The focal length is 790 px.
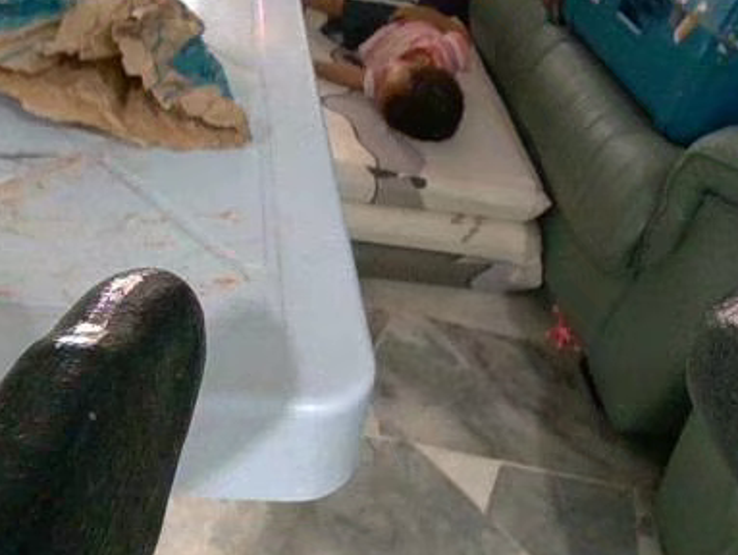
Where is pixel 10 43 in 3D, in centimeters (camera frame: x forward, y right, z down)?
(31.3, -14.2, -9.3)

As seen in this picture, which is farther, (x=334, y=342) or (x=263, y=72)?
(x=263, y=72)

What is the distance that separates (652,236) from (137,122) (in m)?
0.950

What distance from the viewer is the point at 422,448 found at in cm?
119.5

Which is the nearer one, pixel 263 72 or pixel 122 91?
pixel 122 91

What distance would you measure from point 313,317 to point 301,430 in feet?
0.130

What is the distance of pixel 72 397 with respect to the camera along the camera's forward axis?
73 millimetres

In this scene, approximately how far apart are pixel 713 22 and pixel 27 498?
1.204 m

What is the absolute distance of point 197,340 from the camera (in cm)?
10.0

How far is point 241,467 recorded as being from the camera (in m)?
0.223

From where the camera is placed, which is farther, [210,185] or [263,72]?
[263,72]

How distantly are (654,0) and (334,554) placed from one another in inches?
38.06

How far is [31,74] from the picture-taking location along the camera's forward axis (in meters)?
0.311

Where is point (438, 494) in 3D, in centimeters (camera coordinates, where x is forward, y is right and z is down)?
(113.6, 9.9, 30.8)

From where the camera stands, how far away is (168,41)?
32.5 centimetres

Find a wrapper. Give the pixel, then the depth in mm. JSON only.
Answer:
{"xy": [81, 49], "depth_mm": 315}

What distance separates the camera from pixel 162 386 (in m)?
0.086

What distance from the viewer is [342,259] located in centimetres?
27.3
